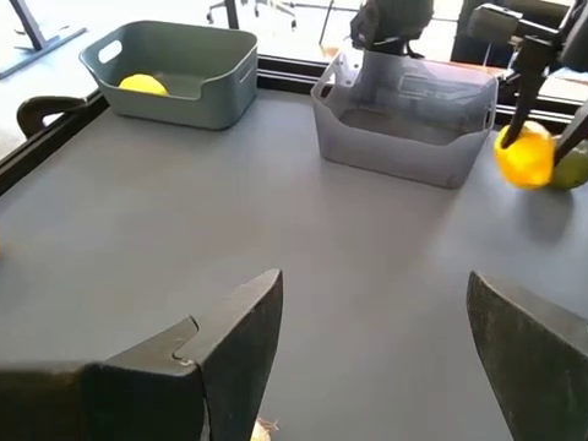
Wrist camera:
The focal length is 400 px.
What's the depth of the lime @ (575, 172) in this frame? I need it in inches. approx. 15.7 inches
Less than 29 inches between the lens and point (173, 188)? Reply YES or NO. YES
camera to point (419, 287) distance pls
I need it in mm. approx. 346 millimeters
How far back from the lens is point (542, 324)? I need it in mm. approx. 70 millimeters
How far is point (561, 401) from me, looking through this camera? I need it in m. approx. 0.063 meters
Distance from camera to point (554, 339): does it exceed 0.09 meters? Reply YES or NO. NO
